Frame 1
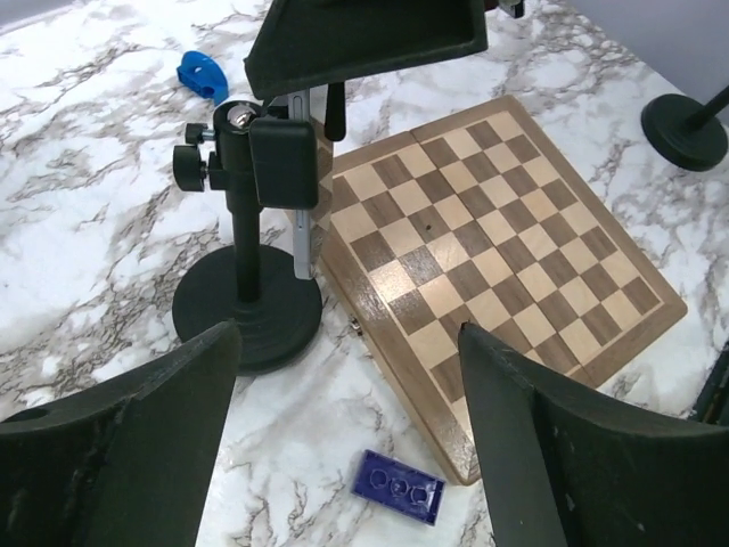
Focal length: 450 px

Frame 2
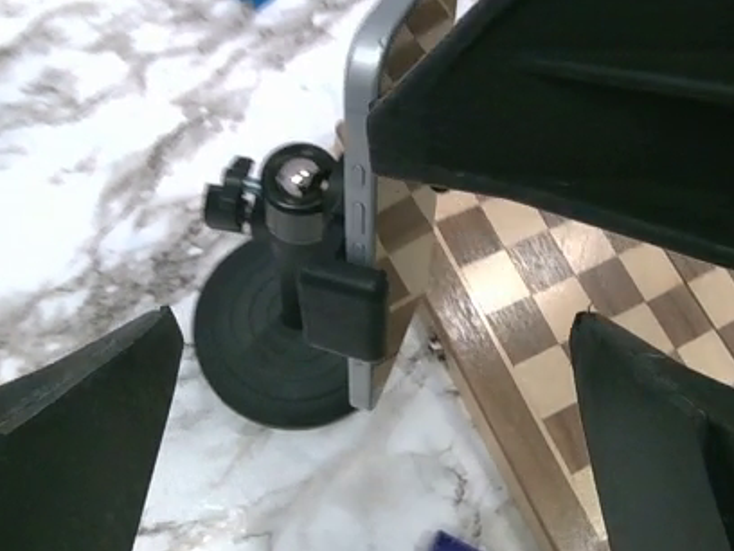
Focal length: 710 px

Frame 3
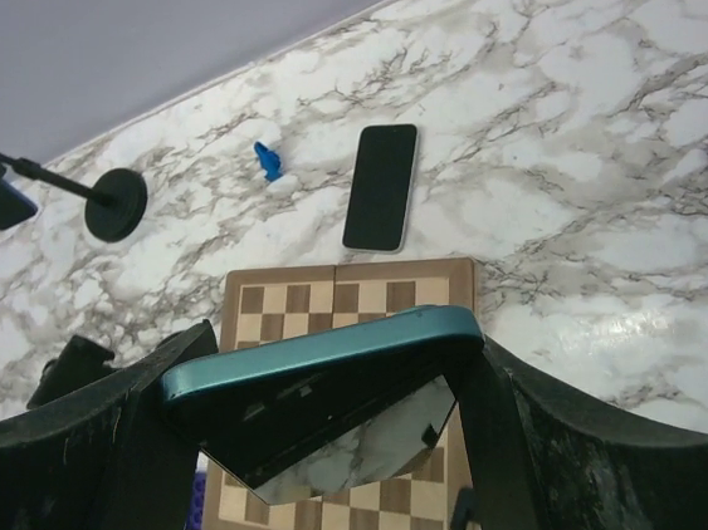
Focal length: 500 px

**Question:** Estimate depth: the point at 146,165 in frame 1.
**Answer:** 39.5 centimeters

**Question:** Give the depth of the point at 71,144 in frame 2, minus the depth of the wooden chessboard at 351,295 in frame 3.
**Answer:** -8.3 centimeters

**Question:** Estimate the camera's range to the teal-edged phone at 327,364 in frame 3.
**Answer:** 10.4 centimeters

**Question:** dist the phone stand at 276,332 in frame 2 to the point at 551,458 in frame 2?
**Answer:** 15.6 centimeters

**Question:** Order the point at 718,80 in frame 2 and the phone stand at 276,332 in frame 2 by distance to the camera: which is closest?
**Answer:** the point at 718,80 in frame 2

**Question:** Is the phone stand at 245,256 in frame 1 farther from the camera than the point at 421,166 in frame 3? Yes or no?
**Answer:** no

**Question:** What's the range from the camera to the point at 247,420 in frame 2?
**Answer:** 37.5 centimeters

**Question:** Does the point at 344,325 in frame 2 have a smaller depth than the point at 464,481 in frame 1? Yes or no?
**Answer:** yes

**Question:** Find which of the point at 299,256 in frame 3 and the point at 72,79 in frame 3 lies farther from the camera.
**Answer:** the point at 72,79 in frame 3

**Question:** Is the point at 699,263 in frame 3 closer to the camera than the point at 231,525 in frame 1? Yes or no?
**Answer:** no

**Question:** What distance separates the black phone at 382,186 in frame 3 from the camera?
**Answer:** 54.3 centimeters

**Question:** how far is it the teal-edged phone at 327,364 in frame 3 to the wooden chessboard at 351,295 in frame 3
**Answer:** 40.5 centimeters

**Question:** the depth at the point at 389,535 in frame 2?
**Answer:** 36.1 centimeters

